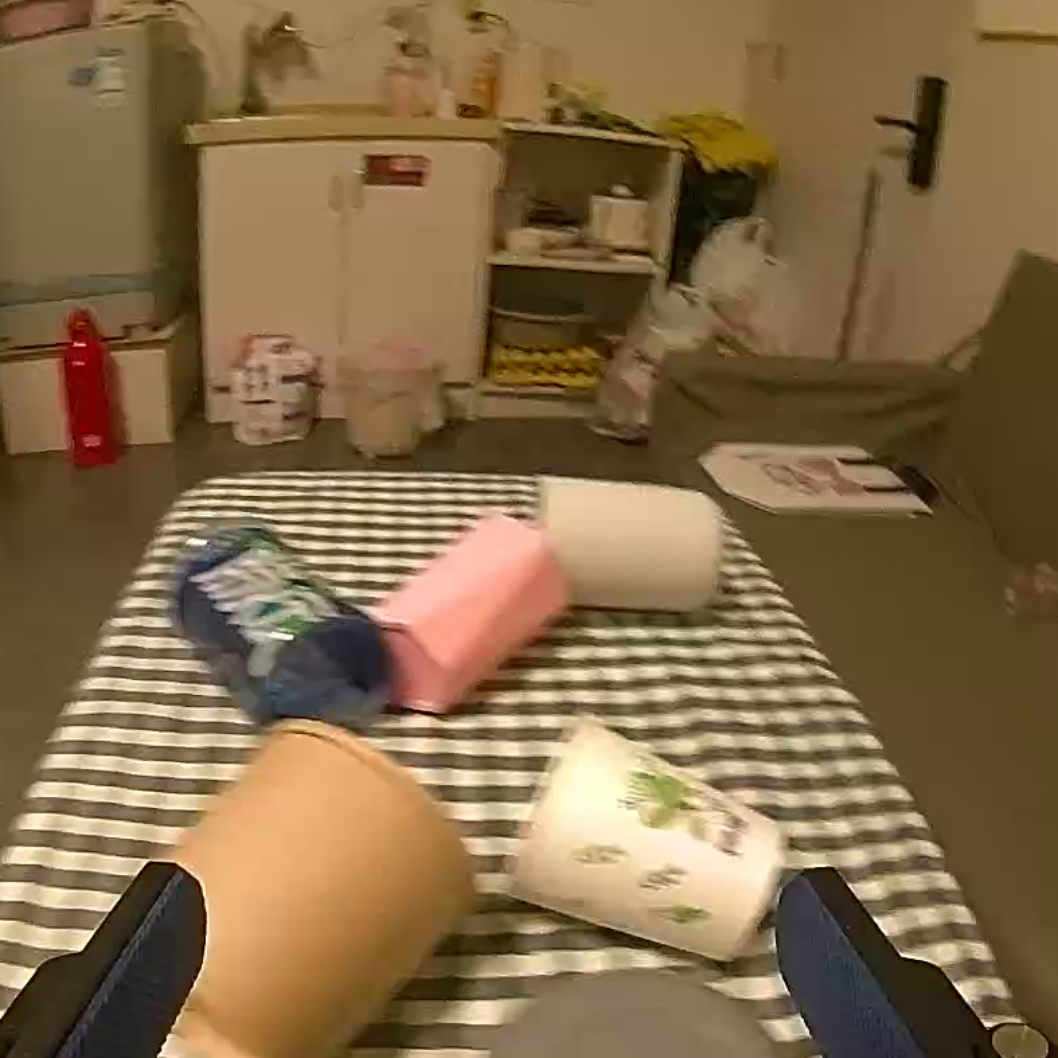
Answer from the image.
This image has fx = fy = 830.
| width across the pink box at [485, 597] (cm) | 6 |
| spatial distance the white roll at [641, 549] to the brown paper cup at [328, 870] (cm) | 28 |
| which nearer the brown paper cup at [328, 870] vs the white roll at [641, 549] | brown paper cup |
